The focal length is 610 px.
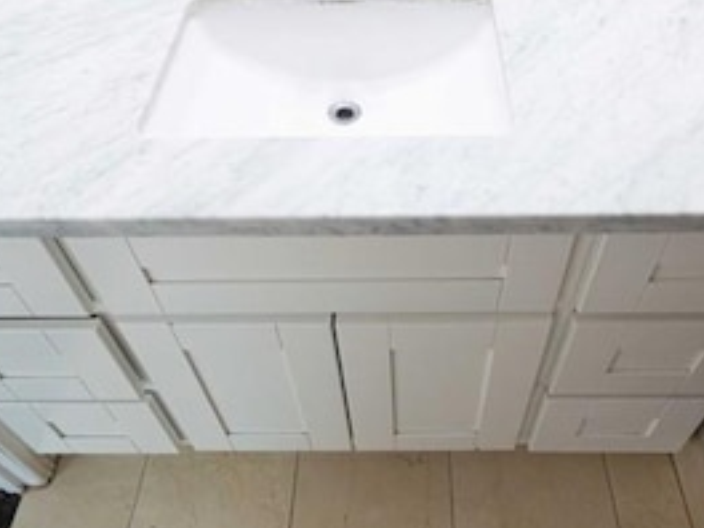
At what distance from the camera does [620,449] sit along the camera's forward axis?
1.17 m

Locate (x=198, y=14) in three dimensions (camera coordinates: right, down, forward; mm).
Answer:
(-235, -391, 939)

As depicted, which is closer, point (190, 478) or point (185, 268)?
point (185, 268)

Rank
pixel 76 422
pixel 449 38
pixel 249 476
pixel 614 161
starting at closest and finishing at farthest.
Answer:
1. pixel 614 161
2. pixel 449 38
3. pixel 76 422
4. pixel 249 476

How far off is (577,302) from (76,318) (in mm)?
663

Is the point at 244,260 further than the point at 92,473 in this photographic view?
No

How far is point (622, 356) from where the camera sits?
881 millimetres

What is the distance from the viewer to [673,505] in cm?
122

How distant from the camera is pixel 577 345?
86 cm

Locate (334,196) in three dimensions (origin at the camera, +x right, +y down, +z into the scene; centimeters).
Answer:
(-2, -7, 65)

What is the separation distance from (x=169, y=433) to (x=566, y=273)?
79 centimetres

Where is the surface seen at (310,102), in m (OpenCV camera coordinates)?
(-0.06, -0.26, 0.96)

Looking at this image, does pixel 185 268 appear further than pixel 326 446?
No

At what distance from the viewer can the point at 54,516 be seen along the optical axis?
131cm

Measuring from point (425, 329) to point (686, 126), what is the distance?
1.36ft

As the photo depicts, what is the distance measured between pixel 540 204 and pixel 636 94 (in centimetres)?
23

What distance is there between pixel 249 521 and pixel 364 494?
23 centimetres

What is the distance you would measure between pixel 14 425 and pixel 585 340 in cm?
98

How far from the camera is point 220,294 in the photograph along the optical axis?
798mm

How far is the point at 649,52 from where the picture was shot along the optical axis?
30.1 inches

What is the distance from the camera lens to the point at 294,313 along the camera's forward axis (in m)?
0.83

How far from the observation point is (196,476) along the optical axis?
1.34 m

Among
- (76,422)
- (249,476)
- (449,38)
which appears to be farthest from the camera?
(249,476)
